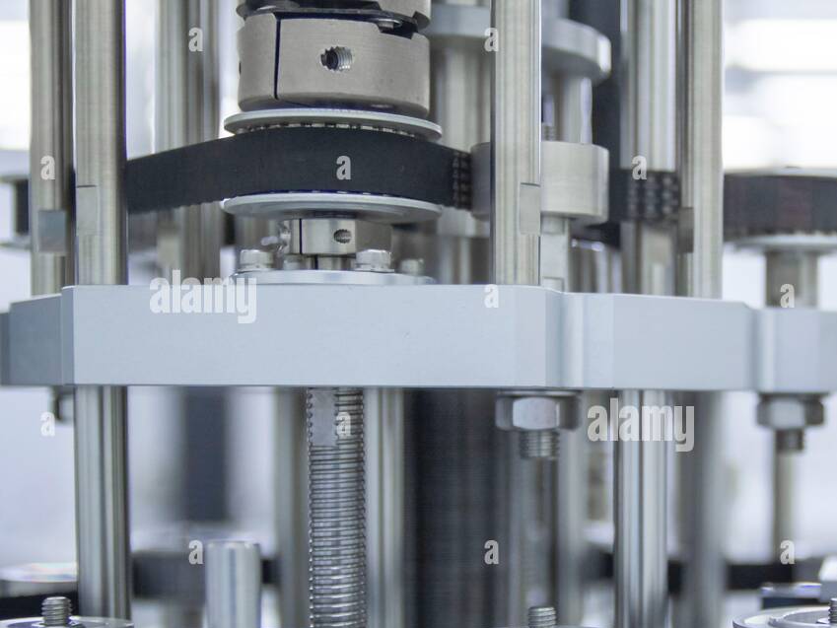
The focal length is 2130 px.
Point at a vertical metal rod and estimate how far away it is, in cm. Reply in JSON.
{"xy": [641, 583], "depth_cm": 51.4}
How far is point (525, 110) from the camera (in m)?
0.487
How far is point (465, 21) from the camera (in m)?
0.536
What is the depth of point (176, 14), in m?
0.559
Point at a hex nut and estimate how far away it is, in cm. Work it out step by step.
Position in the image: (536, 412)
Edge pixels: (494, 413), (578, 410)
Size in the image = sqrt((578 - 494)^2 + (413 - 410)^2) = 84 px
Actual size: about 1.9 cm
Depth = focal length * actual size / size in the image = 2130 * 1.9 / 84 = 48.2 cm
